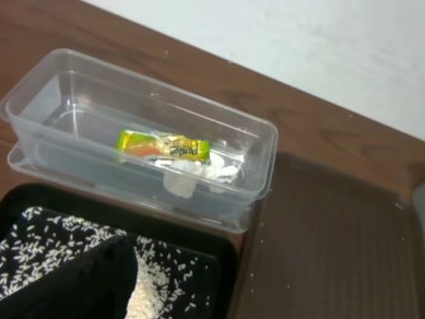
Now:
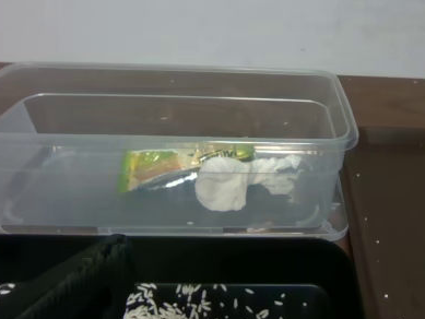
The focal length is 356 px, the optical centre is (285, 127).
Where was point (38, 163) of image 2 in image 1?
[73, 149]
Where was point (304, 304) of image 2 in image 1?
[206, 266]
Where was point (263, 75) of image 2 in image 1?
[231, 112]
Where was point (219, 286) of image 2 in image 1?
[162, 243]
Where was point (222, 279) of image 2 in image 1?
[165, 239]
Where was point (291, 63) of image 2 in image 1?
[265, 68]
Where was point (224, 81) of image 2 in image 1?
[203, 106]
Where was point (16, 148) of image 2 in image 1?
[63, 139]
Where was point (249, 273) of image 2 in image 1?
[181, 240]
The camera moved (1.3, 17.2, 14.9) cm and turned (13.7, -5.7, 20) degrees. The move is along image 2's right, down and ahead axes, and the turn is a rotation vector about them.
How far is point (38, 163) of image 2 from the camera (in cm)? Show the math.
Match in image 1: (73, 149)
Lens distortion: small
With the camera's turn undone = (73, 149) rotated by (-13.7, 5.7, -20) degrees = (141, 300)
Parallax in y = 300 − 163 = 137 px
Pixels from centre = 300 − 127 = 173 px
Depth = (focal length × move down − pixels from centre × move ahead) / parallax = (356 × 17.2 − 173 × 14.9) / 137 = (6123.2 − 2577.7) / 137 = 3545.5 / 137 = 25.9 cm
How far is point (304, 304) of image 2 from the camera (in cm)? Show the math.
Match in image 1: (206, 266)
Lens distortion: small
With the camera's turn undone = (206, 266) rotated by (-13.7, 5.7, -20) degrees = (308, 389)
Parallax in y = 389 − 304 = 85 px
Pixels from centre = 389 − 127 = 262 px
Depth = (focal length × move down − pixels from centre × move ahead) / parallax = (356 × 17.2 − 262 × 14.9) / 85 = (6123.2 − 3903.8) / 85 = 2219.4 / 85 = 26.1 cm
